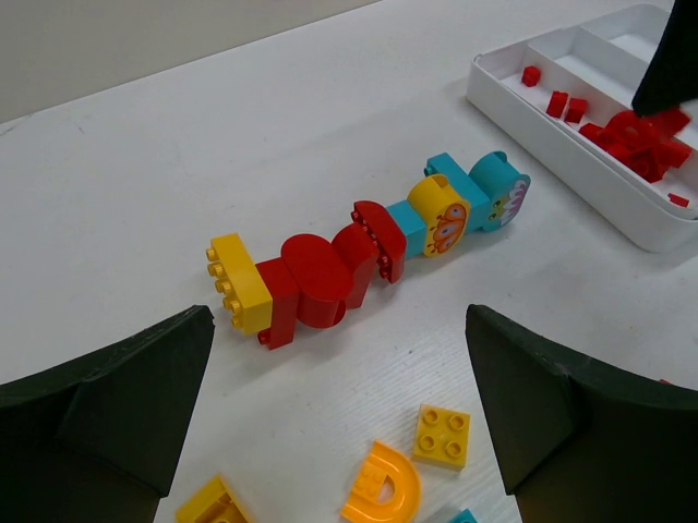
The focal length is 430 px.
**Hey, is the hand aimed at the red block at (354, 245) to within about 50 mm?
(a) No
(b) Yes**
(a) No

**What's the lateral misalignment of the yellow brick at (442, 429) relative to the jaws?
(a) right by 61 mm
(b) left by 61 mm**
(a) right by 61 mm

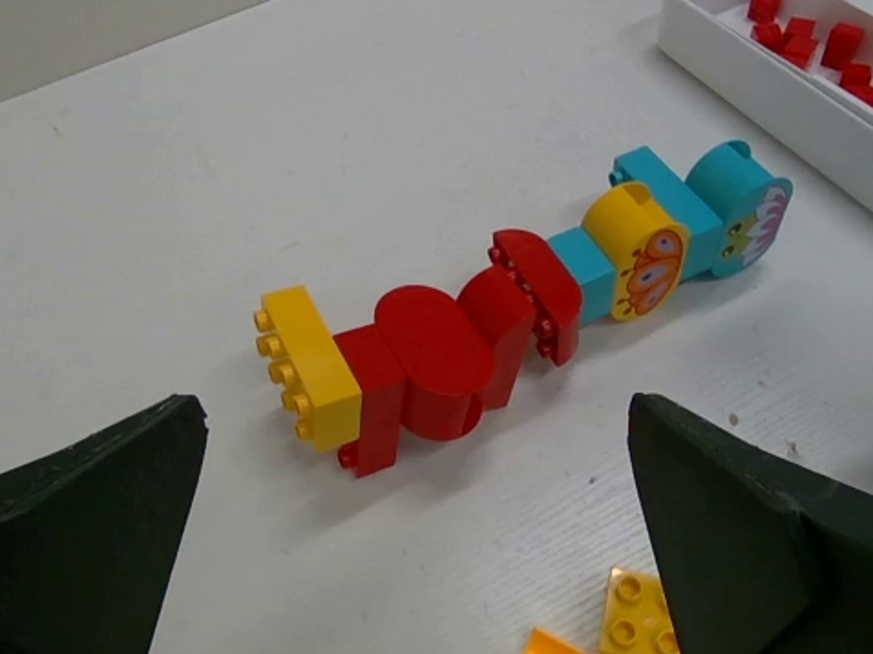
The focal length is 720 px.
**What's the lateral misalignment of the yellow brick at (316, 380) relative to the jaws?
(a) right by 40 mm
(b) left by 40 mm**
(b) left by 40 mm

